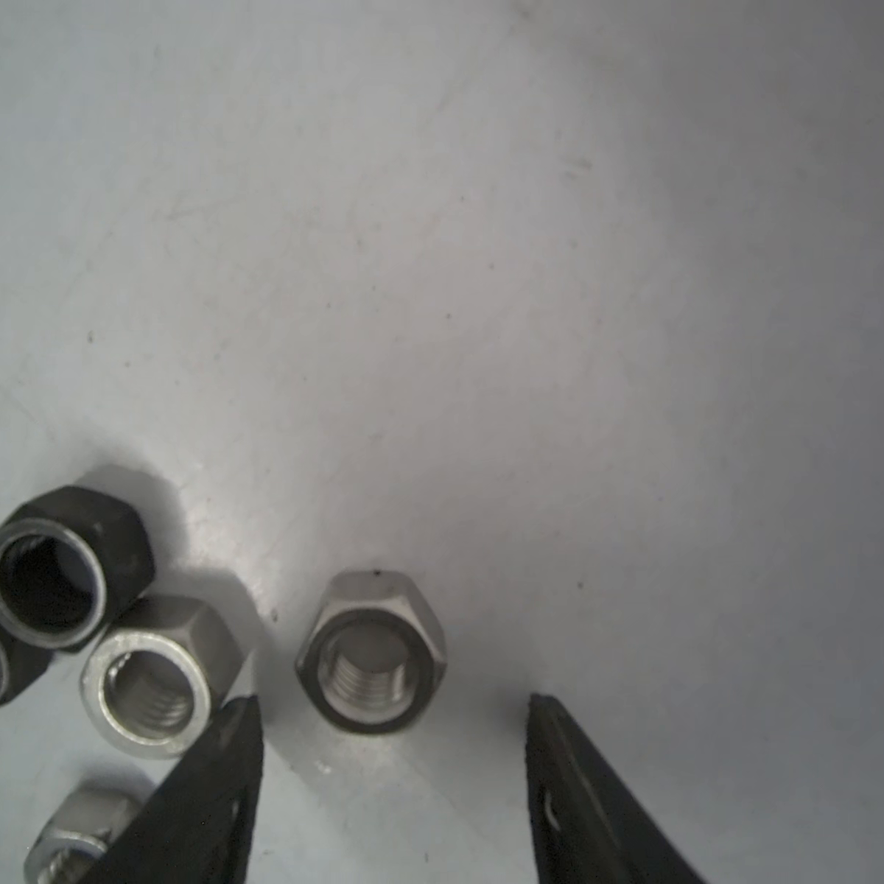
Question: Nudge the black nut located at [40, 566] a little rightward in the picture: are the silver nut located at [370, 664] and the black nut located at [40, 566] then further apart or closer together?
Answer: Closer together

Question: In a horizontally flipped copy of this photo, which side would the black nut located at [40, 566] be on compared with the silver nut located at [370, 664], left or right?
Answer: Right

